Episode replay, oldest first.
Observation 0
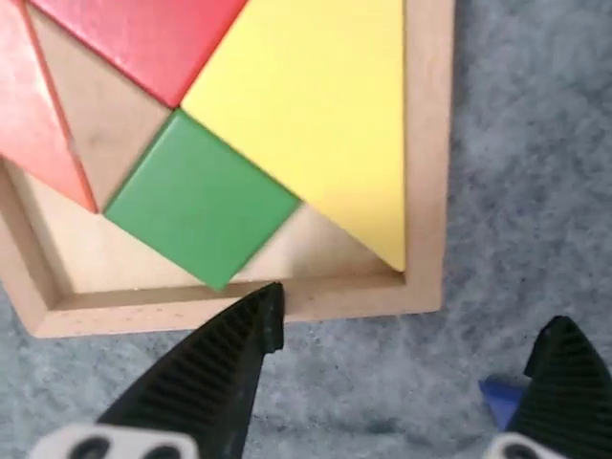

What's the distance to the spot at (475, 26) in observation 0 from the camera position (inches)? 3.8
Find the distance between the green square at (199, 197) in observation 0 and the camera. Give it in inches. 4.4
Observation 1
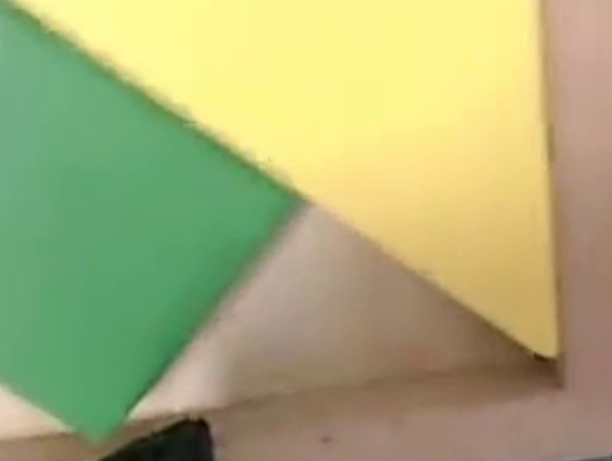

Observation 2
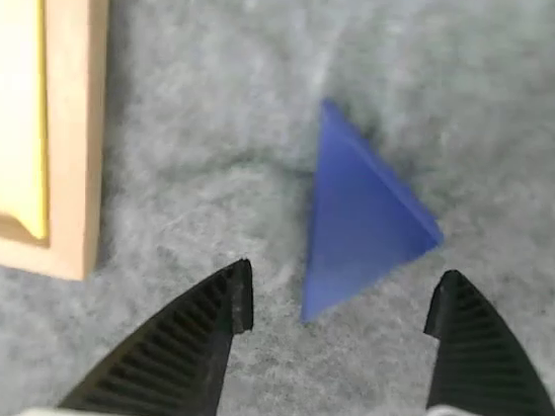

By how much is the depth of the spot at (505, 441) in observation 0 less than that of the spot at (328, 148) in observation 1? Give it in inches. 1.5
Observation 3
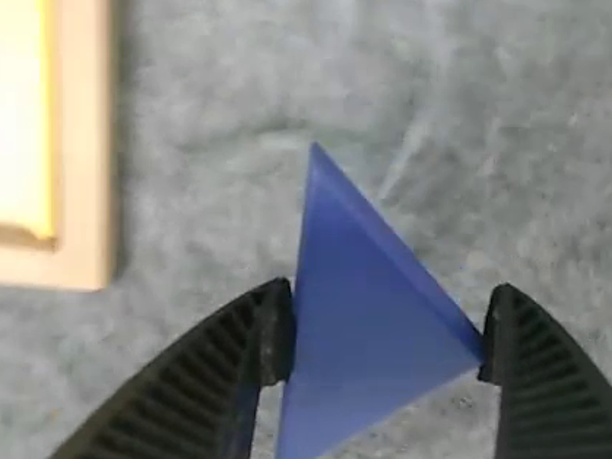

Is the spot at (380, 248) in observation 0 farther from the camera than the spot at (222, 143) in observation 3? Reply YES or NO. NO
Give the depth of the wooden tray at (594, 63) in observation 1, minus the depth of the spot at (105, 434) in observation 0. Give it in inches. 1.5
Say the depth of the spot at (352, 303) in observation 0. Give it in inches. 4.9
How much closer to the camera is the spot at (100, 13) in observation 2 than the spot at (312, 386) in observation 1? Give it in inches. 0.9
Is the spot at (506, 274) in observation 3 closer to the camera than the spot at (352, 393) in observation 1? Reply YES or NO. NO
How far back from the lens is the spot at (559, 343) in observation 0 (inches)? 4.0
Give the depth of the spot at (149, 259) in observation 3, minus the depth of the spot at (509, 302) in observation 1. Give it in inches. 2.0
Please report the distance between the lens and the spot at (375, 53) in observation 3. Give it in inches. 5.8
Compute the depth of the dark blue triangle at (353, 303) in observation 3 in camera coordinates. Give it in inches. 4.6
